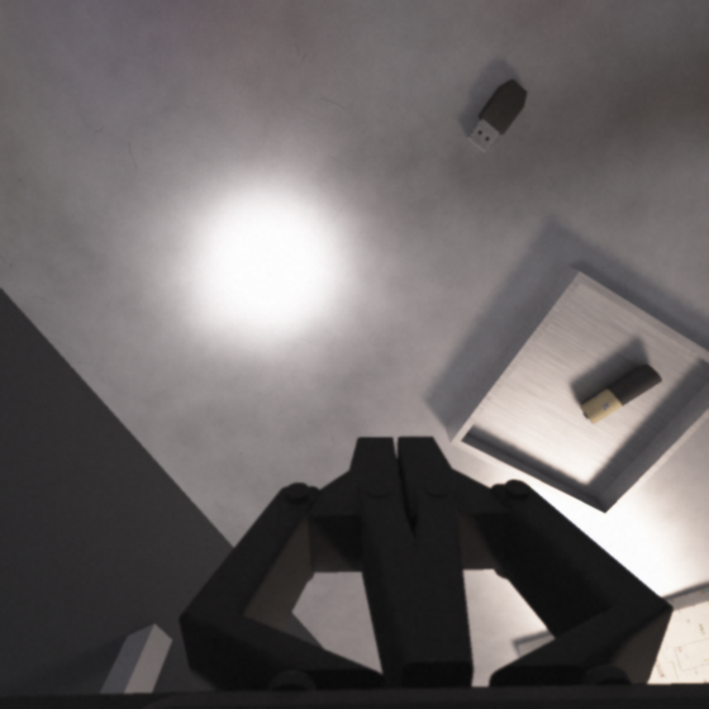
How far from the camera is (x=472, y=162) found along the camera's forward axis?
0.260 meters

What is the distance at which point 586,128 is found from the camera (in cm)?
25.3

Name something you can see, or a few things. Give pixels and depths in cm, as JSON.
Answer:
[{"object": "plug", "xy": [498, 114], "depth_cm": 24.4}, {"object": "tray", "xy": [570, 376], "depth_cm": 30.7}, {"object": "battery", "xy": [621, 393], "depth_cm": 29.7}]

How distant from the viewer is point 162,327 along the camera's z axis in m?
0.298

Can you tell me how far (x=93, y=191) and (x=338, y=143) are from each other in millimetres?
145

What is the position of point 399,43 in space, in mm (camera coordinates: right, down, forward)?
(23, -162, 239)

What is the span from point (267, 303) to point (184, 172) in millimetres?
88

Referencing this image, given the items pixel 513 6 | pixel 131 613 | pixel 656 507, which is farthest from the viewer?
pixel 131 613

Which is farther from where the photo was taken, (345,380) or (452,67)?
(345,380)

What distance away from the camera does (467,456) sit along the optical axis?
33.5 centimetres

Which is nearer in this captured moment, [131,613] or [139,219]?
[139,219]

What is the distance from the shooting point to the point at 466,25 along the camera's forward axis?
0.236 m

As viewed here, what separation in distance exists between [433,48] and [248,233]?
0.462 feet

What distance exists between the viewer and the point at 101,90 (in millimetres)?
247

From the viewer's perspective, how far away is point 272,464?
338 millimetres

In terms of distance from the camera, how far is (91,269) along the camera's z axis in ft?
0.930

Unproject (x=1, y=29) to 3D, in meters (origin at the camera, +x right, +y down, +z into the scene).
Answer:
(-0.182, -0.168, 0.237)

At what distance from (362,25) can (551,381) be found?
0.238 metres
